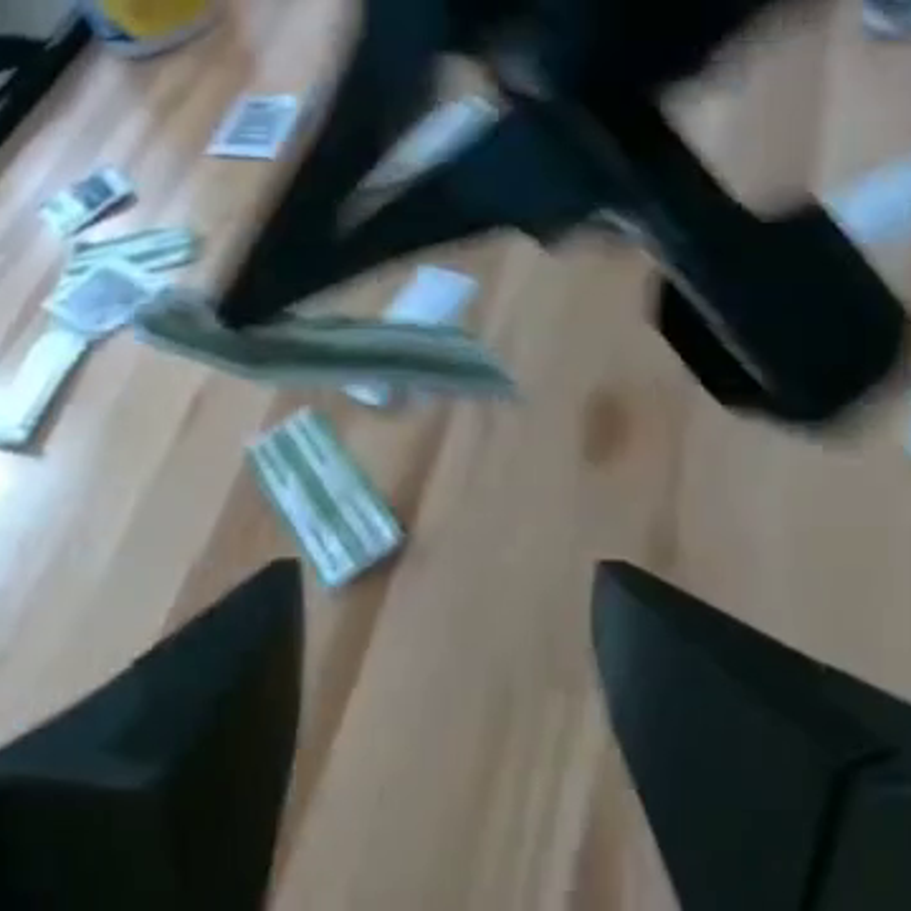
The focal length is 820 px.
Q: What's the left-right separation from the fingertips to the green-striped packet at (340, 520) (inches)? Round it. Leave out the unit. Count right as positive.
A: -1
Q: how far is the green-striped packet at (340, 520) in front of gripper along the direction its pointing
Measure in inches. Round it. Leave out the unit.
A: 9
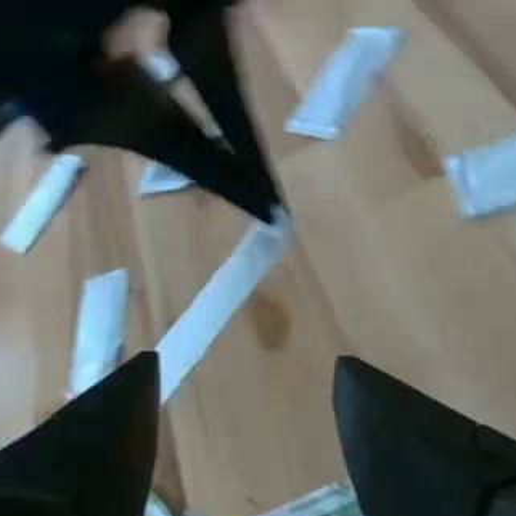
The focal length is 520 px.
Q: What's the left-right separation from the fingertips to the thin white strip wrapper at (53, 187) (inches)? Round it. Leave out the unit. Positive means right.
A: -5
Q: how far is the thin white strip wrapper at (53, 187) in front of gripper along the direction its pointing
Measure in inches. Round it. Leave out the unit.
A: 13
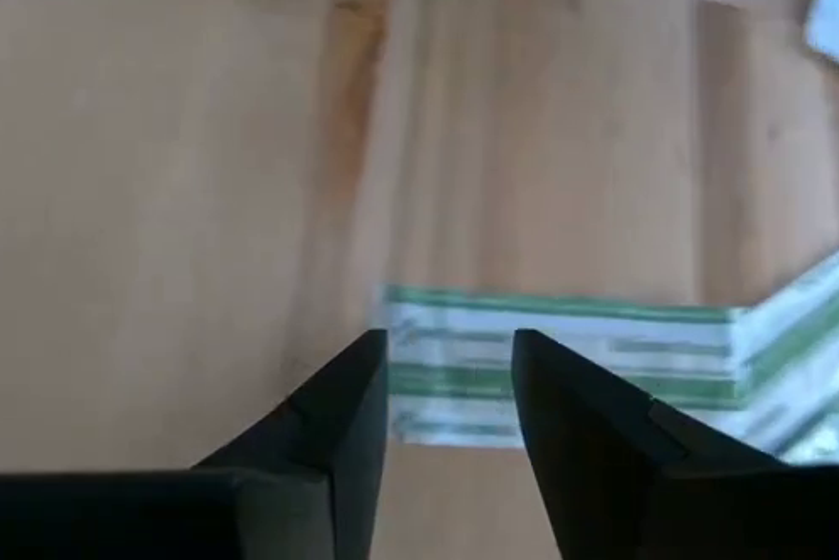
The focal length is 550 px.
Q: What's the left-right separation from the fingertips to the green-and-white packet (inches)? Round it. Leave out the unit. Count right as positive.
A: 3
